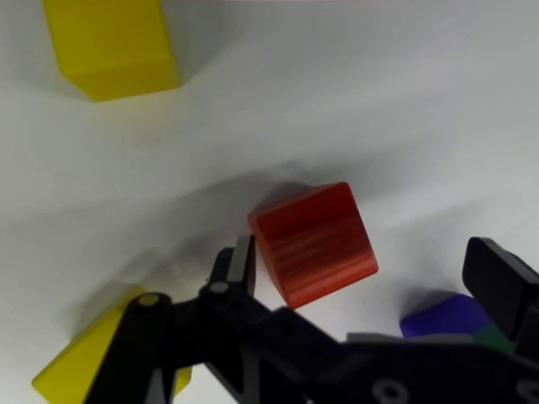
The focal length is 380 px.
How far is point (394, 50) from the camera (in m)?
0.25
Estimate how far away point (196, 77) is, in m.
0.23
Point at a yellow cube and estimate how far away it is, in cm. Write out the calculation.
Pixel: (112, 46)
Edges: (56, 53), (167, 34)
Span in pixels = √((167 − 56)² + (53 − 34)²) = 113 px
Actual span ≈ 4.9 cm
Distance from the camera = focal length × actual span / span in pixels = 380 × 4.9 / 113 = 16.5 cm
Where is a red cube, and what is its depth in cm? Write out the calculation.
Pixel: (309, 232)
Edges: (266, 264), (362, 223)
Span in pixels = √((362 − 266)² + (264 − 223)²) = 104 px
Actual span ≈ 5.3 cm
Distance from the camera = focal length × actual span / span in pixels = 380 × 5.3 / 104 = 19.4 cm
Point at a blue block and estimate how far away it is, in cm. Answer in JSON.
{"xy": [457, 316], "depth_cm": 23.2}
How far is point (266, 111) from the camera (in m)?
0.24
